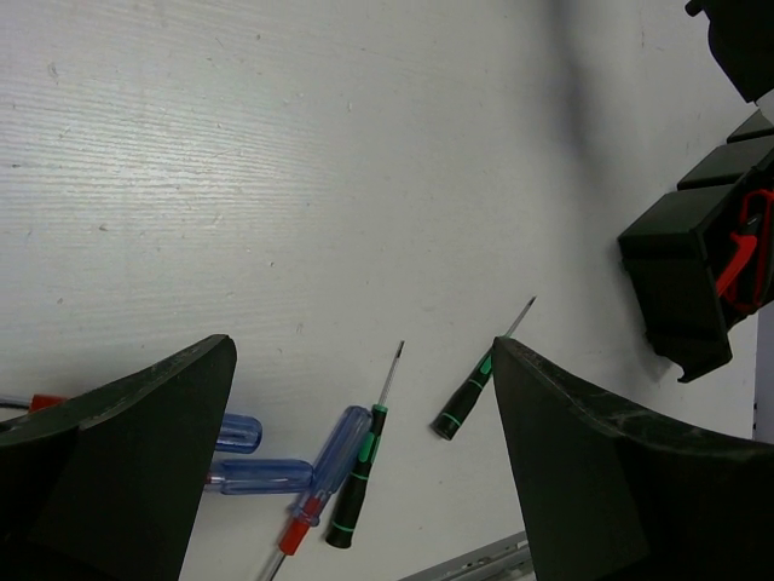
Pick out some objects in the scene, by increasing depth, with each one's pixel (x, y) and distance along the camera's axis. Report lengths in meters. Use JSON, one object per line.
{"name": "blue handle screwdriver", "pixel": [229, 476], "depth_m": 0.282}
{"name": "blue handle screwdriver", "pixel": [238, 433], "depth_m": 0.282}
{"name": "blue handle screwdriver", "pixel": [341, 449], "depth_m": 0.319}
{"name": "black green precision screwdriver", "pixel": [351, 498], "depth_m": 0.325}
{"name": "black green precision screwdriver", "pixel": [457, 408], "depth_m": 0.366}
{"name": "red handled tool", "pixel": [745, 241], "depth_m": 0.419}
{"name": "black plastic bin", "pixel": [675, 253], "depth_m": 0.422}

